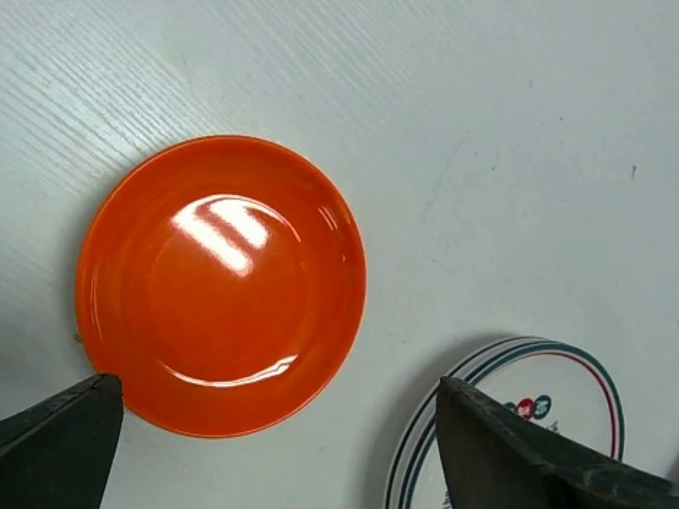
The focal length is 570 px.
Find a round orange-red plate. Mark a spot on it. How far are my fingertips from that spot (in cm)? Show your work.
Where the fingertips would meet: pixel (275, 389), depth ~ 14.9 cm
Round orange-red plate: pixel (222, 282), depth ~ 29.5 cm
Ahead = object depth - fingertip depth = 29.5 - 14.9 = 14.6 cm
Right of the fingertips ~ -3.3 cm
Down from the fingertips ~ -3.9 cm
Total distance = sqrt(ahead**2 + right**2 + down**2) = sqrt(14.6**2 + (-3.3)**2 + (-3.9)**2) = 15.5 cm
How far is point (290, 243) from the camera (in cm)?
30.8
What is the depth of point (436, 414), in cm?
14.8
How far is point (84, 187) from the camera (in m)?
0.262
